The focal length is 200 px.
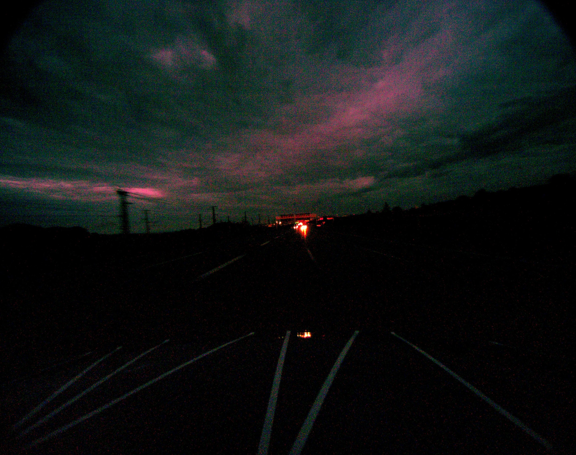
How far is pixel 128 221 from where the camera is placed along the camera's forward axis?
4091 centimetres

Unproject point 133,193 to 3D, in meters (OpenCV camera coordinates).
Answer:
(-31.75, -7.44, 41.30)

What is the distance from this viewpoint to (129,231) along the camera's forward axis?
40730 mm

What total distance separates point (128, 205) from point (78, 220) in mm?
7838

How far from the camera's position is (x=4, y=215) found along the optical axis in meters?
27.5

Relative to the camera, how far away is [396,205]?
73253 millimetres

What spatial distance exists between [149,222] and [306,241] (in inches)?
3098

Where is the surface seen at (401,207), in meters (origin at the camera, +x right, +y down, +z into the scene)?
(40.15, -7.90, 72.37)

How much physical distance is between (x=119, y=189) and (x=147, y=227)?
43.1 m

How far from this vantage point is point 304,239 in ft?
83.4

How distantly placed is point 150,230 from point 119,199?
4327cm

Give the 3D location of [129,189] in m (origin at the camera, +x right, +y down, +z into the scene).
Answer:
(-32.31, -8.20, 40.89)

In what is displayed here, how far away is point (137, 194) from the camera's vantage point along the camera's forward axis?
1653 inches

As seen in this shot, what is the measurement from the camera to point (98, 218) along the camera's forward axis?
132 feet

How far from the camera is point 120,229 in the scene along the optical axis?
39656 millimetres

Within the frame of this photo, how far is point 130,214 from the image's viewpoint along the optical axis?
135 feet
